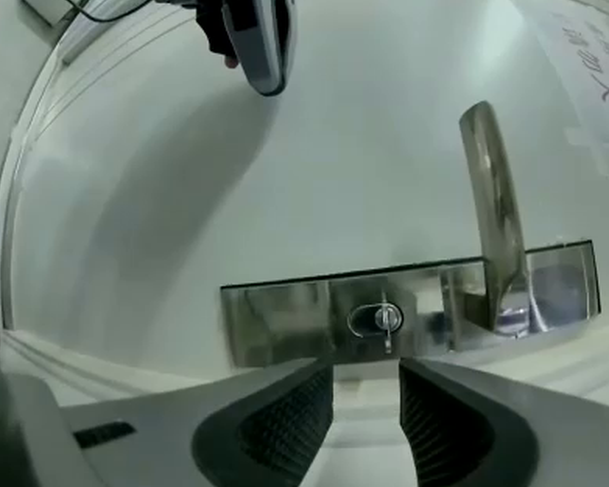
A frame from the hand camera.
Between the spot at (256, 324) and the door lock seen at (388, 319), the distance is 10.5 centimetres.
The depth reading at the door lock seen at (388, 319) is 15.5 centimetres.
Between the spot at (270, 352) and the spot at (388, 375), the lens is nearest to the spot at (388, 375).
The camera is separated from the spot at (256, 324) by 18.9 centimetres.
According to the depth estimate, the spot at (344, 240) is 18.2 centimetres from the camera.
